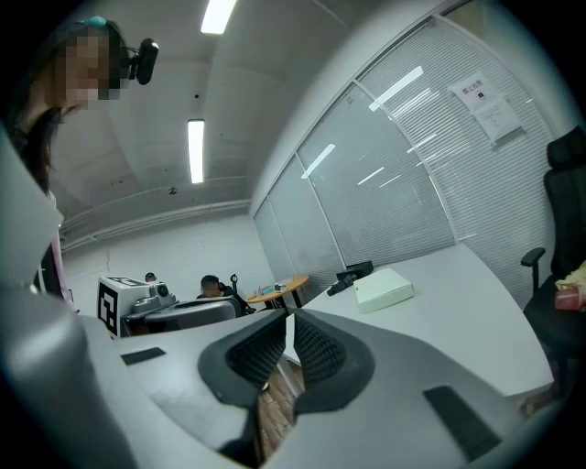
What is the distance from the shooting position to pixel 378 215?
1.02m

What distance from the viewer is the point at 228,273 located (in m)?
2.72

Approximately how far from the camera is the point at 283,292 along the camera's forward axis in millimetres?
1496

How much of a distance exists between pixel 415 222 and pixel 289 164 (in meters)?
1.58

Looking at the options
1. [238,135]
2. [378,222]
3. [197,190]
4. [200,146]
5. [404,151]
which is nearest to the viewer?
[404,151]

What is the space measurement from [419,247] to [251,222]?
317.2 cm

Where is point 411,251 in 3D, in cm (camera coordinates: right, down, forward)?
(89.3, 12.4, 85.6)

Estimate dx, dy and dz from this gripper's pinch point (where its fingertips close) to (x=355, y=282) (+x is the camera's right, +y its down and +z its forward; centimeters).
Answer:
(37.7, 23.0, 65.1)

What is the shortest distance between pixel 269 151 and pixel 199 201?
80.19 inches

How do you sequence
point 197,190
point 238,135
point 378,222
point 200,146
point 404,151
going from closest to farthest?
point 404,151 < point 378,222 < point 200,146 < point 238,135 < point 197,190

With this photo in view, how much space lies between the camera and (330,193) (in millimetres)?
1362

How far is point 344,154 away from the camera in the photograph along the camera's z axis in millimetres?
1114

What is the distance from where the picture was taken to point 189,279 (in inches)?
93.19

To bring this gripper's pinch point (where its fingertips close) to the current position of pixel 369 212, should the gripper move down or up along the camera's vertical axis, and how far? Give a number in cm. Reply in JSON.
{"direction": "up", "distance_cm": 24.9}

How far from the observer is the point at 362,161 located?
1010 mm

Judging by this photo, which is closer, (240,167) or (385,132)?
(385,132)

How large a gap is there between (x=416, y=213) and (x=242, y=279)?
3024 millimetres

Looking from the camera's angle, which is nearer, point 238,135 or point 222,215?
point 238,135

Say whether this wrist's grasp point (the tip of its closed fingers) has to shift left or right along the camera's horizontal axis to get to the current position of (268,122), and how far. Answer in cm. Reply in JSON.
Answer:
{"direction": "left", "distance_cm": 38.5}

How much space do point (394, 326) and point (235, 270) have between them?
2.96m

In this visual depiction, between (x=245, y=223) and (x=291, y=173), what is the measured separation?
190.1 centimetres

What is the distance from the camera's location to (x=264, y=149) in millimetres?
2109

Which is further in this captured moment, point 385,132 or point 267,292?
point 267,292

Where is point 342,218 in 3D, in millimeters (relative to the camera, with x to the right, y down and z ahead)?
(489, -164, 1320)

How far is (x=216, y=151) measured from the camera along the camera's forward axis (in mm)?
2153

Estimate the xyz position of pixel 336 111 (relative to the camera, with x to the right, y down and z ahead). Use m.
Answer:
(0.408, -1.174, 1.020)

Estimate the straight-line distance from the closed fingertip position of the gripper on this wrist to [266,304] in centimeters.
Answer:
179.7
